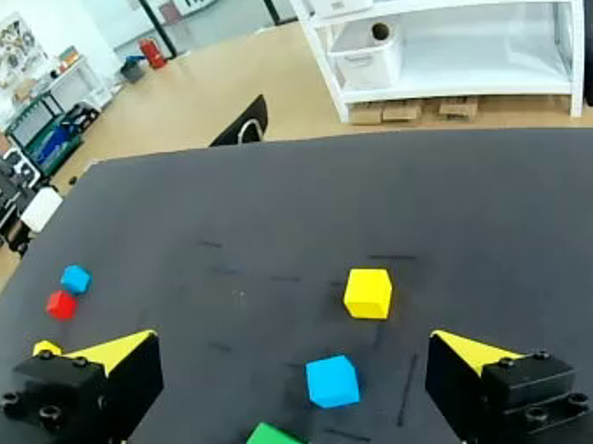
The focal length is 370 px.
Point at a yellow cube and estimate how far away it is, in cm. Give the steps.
Pixel: (368, 298)
Edge pixels: (345, 294), (390, 294)
Size in the image = 390 − 345 = 45 px
Physical size ≈ 3.6 cm
Depth = focal length × physical size / size in the image = 370 × 3.6 / 45 = 29.6 cm
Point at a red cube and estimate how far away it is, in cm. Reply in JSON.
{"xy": [60, 306], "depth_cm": 43.0}
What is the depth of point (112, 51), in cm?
446.5
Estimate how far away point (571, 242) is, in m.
0.258
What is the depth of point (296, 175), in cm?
45.8
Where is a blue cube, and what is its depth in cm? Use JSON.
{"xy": [333, 378], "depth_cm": 24.0}
